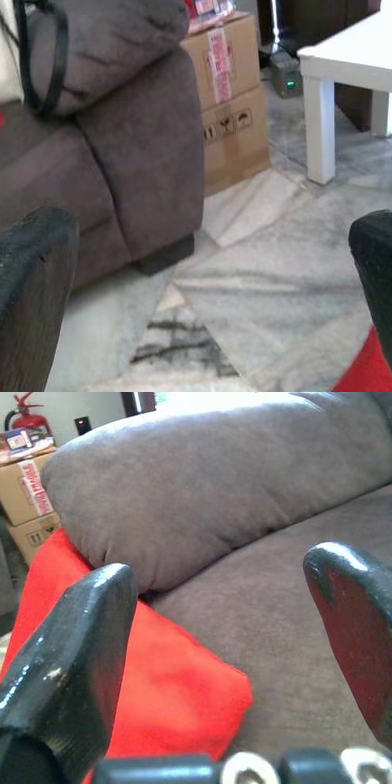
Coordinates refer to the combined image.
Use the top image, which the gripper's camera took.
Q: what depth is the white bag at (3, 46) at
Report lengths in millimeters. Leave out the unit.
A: 723
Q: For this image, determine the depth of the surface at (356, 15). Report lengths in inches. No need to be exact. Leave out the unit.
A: 43
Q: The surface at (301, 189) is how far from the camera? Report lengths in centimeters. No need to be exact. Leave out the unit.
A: 109
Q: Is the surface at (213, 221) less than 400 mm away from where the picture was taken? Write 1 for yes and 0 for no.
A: 0
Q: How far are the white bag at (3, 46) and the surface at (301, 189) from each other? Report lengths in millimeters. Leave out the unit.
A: 742
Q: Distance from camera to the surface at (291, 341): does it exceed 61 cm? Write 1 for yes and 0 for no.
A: 1
